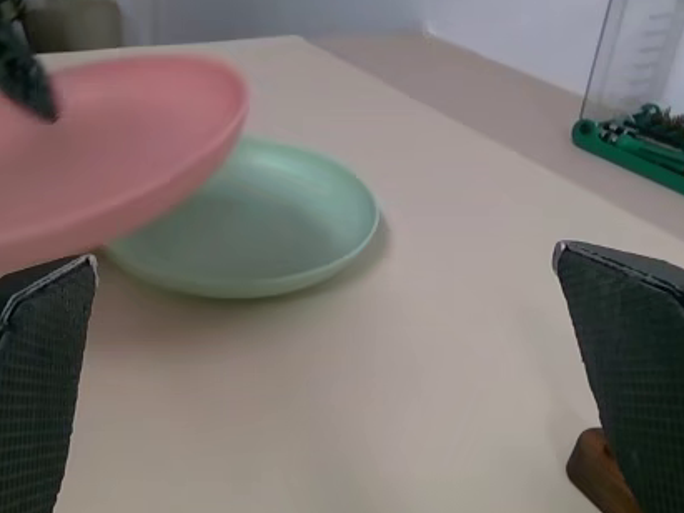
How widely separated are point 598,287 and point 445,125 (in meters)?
0.556

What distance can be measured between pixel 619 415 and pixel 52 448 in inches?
2.78

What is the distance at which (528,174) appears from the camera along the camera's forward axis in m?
0.564

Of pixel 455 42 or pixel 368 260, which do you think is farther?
pixel 455 42

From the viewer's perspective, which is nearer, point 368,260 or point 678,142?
point 368,260

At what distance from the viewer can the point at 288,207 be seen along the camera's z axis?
44.4 centimetres

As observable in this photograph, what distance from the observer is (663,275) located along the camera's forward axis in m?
0.083

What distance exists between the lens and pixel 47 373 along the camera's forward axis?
7.4cm

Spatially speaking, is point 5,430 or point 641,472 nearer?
point 5,430

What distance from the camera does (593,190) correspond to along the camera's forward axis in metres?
0.552

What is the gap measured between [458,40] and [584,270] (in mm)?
839

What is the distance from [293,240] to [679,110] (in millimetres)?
473

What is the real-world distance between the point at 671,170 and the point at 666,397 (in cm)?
56.0

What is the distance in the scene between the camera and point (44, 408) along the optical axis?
2.89 inches

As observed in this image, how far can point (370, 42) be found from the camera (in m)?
0.852

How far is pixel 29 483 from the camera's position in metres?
0.069

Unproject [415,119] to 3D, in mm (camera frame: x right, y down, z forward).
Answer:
(69, -133, 640)

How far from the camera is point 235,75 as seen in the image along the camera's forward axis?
354 mm

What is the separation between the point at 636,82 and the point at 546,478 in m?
0.494

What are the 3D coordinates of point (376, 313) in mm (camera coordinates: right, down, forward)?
(18, 32, 370)

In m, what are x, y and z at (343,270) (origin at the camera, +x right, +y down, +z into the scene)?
(0.000, 0.008, 0.400)

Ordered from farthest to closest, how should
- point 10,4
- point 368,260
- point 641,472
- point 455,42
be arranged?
point 455,42 > point 368,260 > point 10,4 > point 641,472

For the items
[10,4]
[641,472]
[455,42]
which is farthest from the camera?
[455,42]
